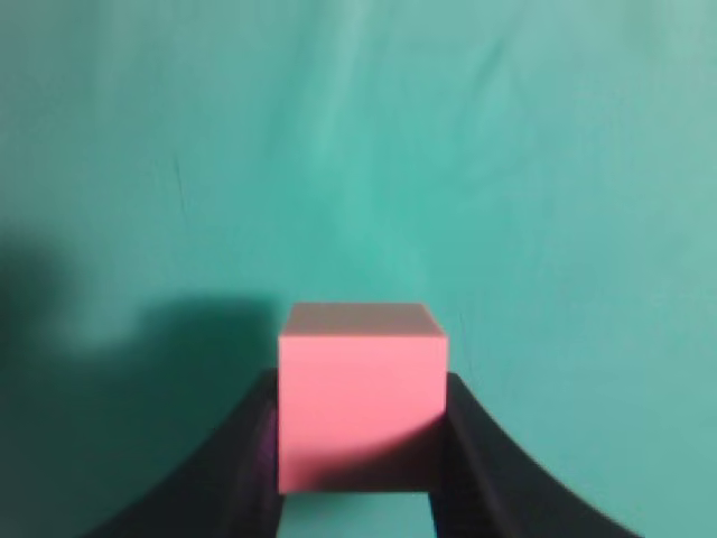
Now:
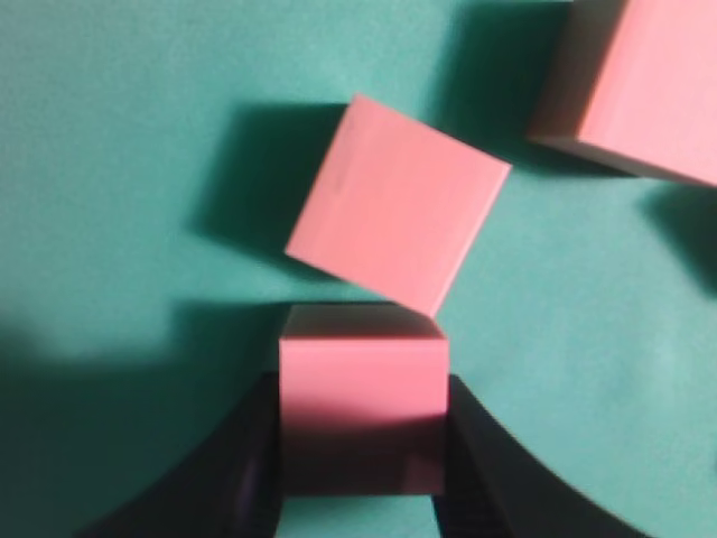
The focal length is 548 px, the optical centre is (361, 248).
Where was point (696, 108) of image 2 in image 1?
out of view
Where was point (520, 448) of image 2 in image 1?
on the gripper
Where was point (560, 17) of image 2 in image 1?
out of view
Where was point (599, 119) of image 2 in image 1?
out of view
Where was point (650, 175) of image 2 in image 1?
out of view
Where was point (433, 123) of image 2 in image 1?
out of view
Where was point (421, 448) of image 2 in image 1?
moved
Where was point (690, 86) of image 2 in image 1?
out of view
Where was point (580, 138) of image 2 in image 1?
out of view
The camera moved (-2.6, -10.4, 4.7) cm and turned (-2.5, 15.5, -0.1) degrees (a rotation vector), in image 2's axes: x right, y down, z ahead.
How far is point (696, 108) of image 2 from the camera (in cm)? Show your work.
Match in image 1: out of view, so can't triangulate
Estimated depth ≈ 9.5 cm
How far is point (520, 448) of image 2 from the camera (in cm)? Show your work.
Match in image 1: it moves with the camera, so can't triangulate
Estimated depth ≈ 8.6 cm
